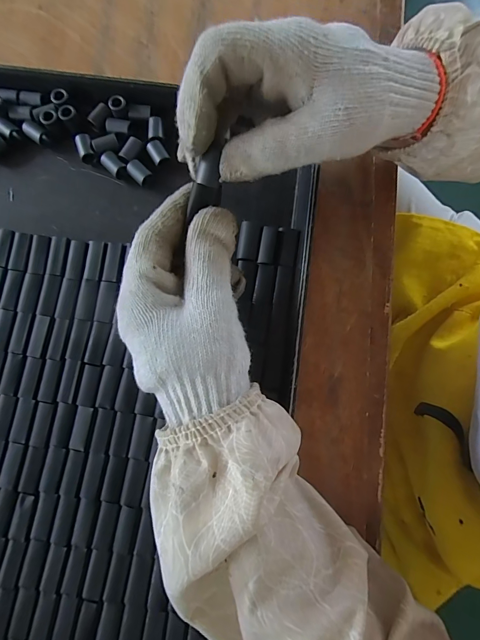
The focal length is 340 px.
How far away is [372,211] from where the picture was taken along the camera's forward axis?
292mm

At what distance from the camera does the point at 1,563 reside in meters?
0.237

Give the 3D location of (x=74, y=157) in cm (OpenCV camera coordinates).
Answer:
(-14.4, -14.1, 29.4)

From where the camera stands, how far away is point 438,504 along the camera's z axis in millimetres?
343

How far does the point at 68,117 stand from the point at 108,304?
0.540 ft

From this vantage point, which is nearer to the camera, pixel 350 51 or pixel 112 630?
pixel 350 51

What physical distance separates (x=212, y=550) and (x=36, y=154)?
1.092ft

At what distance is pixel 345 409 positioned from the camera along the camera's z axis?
0.870ft

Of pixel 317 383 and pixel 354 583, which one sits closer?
pixel 354 583

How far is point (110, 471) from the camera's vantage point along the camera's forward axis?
24.4 centimetres

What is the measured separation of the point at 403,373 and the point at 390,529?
177 millimetres

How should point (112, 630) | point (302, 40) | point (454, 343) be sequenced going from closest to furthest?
point (302, 40)
point (112, 630)
point (454, 343)

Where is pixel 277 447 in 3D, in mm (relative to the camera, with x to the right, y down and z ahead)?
(18, 62, 164)

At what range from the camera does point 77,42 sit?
319 mm

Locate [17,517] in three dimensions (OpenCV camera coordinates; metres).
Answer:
(-0.159, 0.141, 0.241)

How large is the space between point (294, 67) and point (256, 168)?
0.047 metres

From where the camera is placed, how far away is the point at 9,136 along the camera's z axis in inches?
11.46

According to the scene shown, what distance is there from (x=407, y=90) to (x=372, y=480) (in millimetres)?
265

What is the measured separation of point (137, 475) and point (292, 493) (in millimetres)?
116

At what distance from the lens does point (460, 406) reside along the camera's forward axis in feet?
1.119

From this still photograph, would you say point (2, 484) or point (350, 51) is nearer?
point (350, 51)

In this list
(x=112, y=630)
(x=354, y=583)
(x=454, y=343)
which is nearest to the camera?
(x=354, y=583)

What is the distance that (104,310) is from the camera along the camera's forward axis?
261mm
